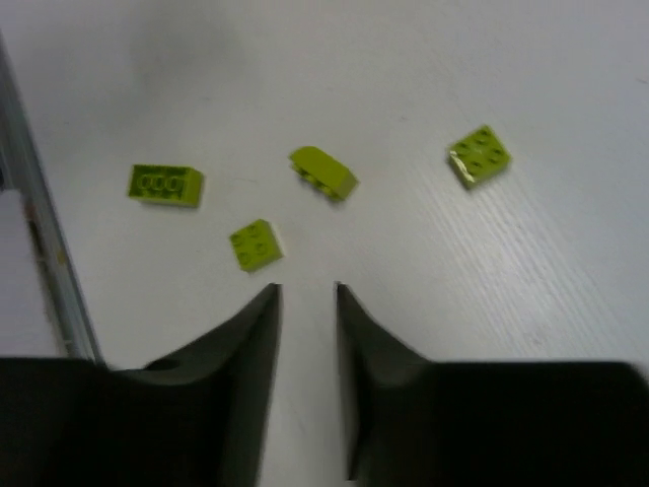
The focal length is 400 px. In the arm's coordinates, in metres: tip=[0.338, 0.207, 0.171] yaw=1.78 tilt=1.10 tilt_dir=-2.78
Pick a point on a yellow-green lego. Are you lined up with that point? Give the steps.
Yellow-green lego: at (318, 167)
Spot straight below the gripper: (376, 310)
Gap right in the image ≈ -0.035 m
Gap up in the image ≈ 0.104 m
Image right, in the arm's axes = (cos(yaw), sin(yaw)) = (cos(1.78), sin(1.78)) = (-0.208, 0.978)
Image up, in the arm's axes = (-sin(yaw), cos(yaw)) = (-0.978, -0.208)
Move = gap right · image right + gap up · image up = -0.035 · (-0.208, 0.978) + 0.104 · (-0.978, -0.208) = (-0.094, -0.056) m
Goal = tip + move = (0.338, 0.207) + (-0.094, -0.056) = (0.244, 0.151) m
Length of the move = √((-0.094)² + (-0.056)²) = 0.109 m
Lined up (within 0.02 m)? 0.109 ≥ 0.02, so no
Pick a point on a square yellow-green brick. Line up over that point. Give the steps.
Square yellow-green brick: at (256, 246)
Spot straight below the gripper: (376, 310)
Gap right in the image ≈ -0.091 m
Gap up in the image ≈ 0.050 m
Image right, in the arm's axes = (cos(yaw), sin(yaw)) = (cos(1.78), sin(1.78)) = (-0.208, 0.978)
Image up, in the arm's axes = (-sin(yaw), cos(yaw)) = (-0.978, -0.208)
Move = gap right · image right + gap up · image up = -0.091 · (-0.208, 0.978) + 0.050 · (-0.978, -0.208) = (-0.030, -0.099) m
Goal = tip + move = (0.338, 0.207) + (-0.030, -0.099) = (0.308, 0.108) m
Length of the move = √((-0.030)² + (-0.099)²) = 0.103 m
Lined up before the move (within 0.02 m)? 0.103 ≥ 0.02, so no
